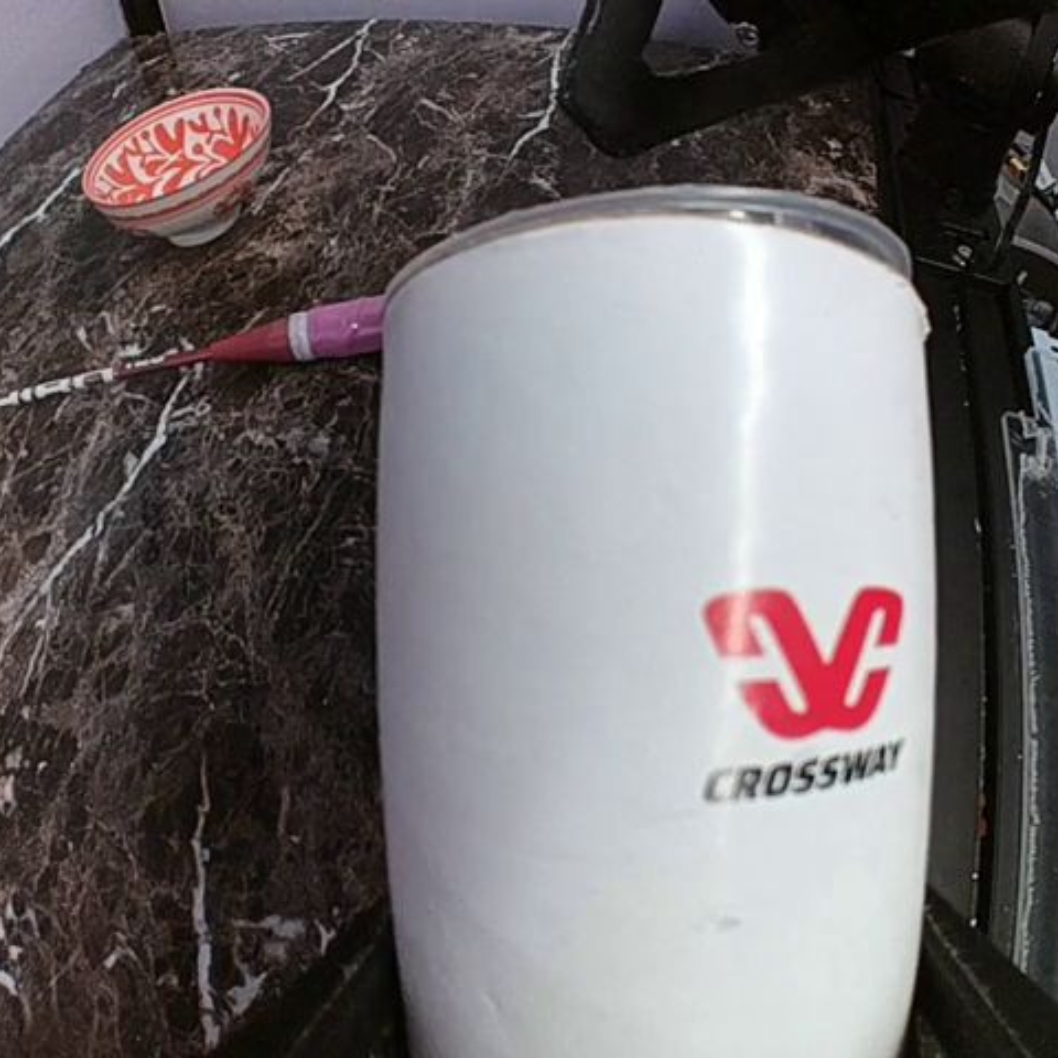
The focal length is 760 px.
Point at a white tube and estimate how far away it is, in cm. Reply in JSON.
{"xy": [660, 560], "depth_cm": 5.4}
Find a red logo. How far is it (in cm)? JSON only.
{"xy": [825, 682], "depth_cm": 5.6}
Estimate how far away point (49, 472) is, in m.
0.28
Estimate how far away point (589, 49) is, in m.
0.10
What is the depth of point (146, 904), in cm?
20.6
